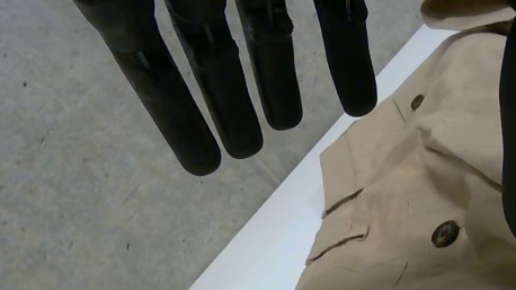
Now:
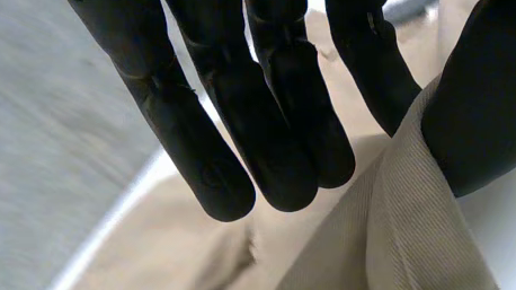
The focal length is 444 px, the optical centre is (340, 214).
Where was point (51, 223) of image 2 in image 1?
[209, 212]
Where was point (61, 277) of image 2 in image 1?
[213, 263]
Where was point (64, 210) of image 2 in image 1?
[221, 201]
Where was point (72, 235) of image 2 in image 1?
[226, 225]
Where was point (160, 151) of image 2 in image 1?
[310, 151]
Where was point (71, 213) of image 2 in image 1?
[227, 204]
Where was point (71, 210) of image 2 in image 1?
[227, 201]
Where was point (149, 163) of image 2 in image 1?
[299, 162]
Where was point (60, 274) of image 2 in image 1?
[212, 261]
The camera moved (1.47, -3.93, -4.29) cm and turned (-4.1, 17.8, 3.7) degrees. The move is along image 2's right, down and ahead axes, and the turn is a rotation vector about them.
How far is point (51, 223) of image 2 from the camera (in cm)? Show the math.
Same point in image 1: (209, 212)
Lens distortion: small
With the camera's turn undone = (209, 212) rotated by (4.1, -17.8, -3.7) degrees = (36, 192)
Parallax in y = 192 − 223 = -31 px
Pixels from centre = 192 − 214 = -22 px
Depth = (focal length × move down − pixels from centre × move ahead) ÷ parallax = (444 × (-3.93) − (-22) × (-4.29)) ÷ (-31) = (-1744.92 − 94.38) ÷ (-31) = -1839.3 ÷ (-31) = 59.3 cm
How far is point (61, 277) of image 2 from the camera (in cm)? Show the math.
Same point in image 1: (213, 263)
Lens distortion: small
With the camera's turn undone = (213, 263) rotated by (4.1, -17.8, -3.7) degrees = (48, 250)
Parallax in y = 250 − 277 = -27 px
Pixels from centre = 250 − 214 = 36 px
Depth = (focal length × move down − pixels from centre × move ahead) ÷ parallax = (444 × (-3.93) − 36 × (-4.29)) ÷ (-27) = (-1744.92 − (-154.44)) ÷ (-27) = -1590.48 ÷ (-27) = 58.9 cm
